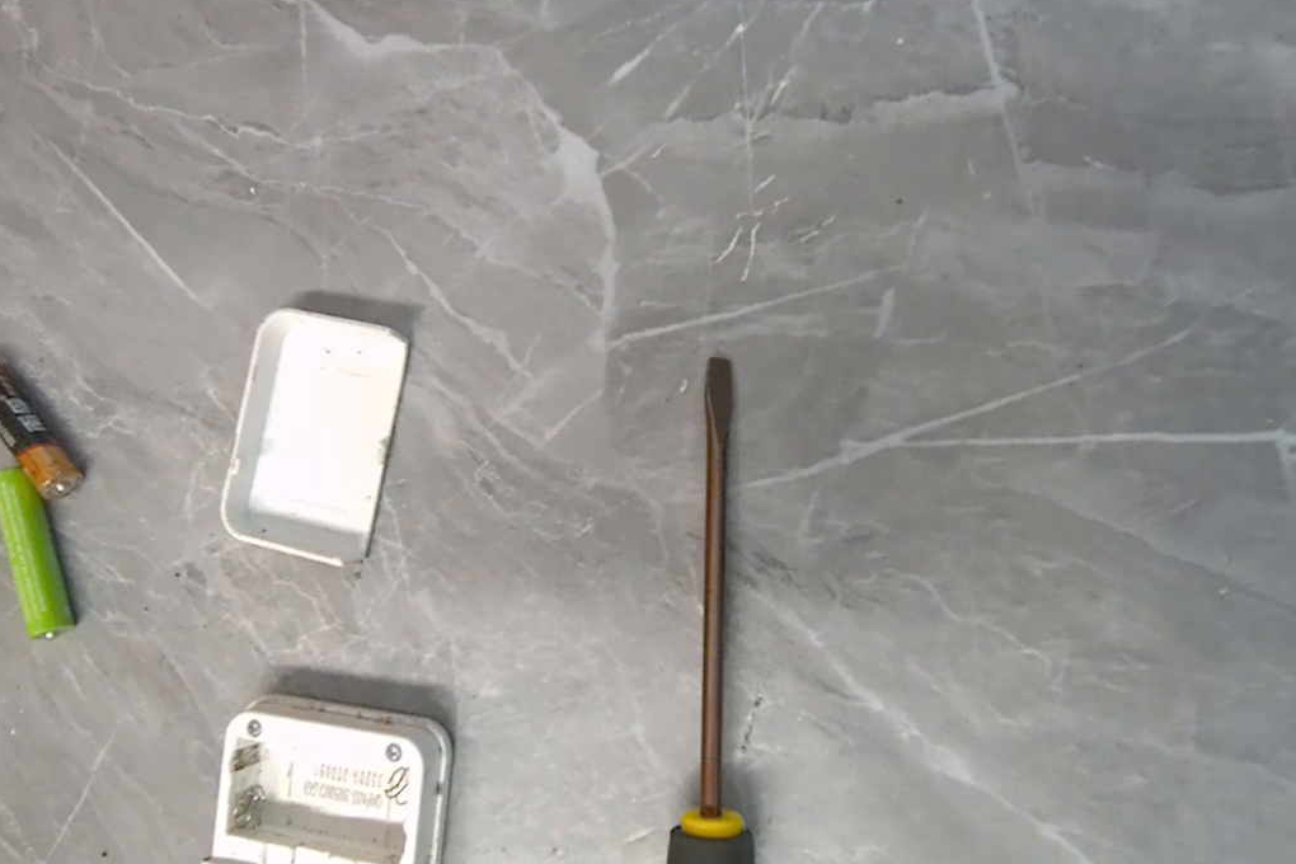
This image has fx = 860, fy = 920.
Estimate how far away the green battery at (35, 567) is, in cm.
21.6
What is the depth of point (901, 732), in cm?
19.3
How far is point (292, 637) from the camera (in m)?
0.221
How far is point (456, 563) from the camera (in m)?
0.214
